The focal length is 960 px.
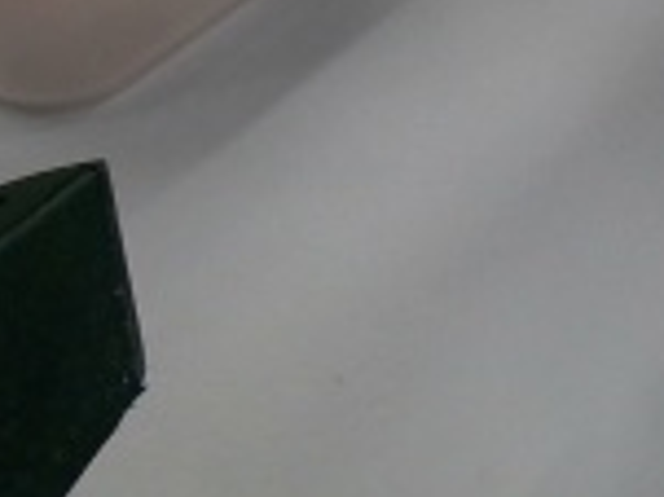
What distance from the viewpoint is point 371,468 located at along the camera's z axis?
170 millimetres

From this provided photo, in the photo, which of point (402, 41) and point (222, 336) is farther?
point (402, 41)

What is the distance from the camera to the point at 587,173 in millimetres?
210

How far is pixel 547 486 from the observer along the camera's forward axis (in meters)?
0.161

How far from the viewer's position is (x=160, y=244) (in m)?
0.216

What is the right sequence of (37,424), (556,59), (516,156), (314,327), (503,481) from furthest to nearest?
(556,59) > (516,156) > (314,327) > (503,481) > (37,424)

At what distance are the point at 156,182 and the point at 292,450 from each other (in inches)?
3.15

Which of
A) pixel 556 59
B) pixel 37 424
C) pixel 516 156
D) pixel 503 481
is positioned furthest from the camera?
pixel 556 59

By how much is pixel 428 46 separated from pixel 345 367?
0.332ft

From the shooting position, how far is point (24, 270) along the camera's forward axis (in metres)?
0.080

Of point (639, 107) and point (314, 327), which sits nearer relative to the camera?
point (314, 327)

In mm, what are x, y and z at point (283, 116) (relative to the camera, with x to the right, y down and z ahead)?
(-11, -32, 238)

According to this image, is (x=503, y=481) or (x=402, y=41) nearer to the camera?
(x=503, y=481)

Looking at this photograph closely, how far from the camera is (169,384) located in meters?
0.190

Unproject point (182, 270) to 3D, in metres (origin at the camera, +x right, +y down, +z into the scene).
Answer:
(-0.030, 0.004, 0.209)

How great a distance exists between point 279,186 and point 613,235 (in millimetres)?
76

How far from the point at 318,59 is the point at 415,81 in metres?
0.027

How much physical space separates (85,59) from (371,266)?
8.8cm

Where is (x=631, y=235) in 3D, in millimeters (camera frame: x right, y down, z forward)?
(63, -3, 195)

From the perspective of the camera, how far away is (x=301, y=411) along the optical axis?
0.594 ft

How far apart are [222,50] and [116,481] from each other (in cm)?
12.2

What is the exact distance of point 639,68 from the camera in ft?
0.758

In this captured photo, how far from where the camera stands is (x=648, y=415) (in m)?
0.166
